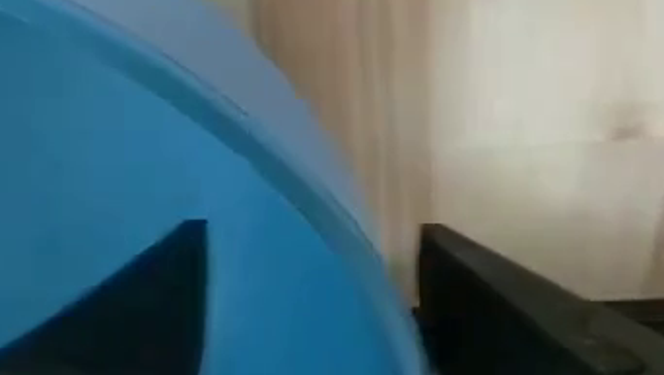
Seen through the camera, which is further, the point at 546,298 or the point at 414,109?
the point at 414,109

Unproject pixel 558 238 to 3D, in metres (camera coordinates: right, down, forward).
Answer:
(0.049, 0.011, 0.147)

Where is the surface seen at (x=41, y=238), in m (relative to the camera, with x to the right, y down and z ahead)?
(-0.073, 0.013, 0.153)

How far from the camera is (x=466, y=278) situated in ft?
0.290

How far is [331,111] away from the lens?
12.8 centimetres

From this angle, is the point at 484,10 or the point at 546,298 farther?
the point at 484,10

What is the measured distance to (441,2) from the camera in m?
0.115

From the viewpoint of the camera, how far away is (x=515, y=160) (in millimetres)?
135

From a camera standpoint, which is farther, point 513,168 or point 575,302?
point 513,168

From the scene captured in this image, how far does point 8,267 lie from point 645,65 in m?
0.152

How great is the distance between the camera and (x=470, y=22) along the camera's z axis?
11.8 cm

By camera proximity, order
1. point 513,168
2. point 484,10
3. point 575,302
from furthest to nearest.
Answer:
1. point 513,168
2. point 484,10
3. point 575,302

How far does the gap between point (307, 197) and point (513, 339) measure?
2.9 cm

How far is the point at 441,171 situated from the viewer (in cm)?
13.7

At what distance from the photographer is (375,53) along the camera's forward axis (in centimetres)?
12.1

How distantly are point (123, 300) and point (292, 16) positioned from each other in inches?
2.55

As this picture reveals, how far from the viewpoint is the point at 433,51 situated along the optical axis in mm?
121

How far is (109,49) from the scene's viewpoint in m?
0.061

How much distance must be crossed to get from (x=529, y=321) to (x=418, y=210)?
69 mm

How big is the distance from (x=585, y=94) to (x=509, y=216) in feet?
0.104

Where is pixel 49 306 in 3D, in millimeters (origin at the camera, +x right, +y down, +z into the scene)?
(-74, 31, 160)

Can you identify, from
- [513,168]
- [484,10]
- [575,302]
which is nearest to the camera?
[575,302]
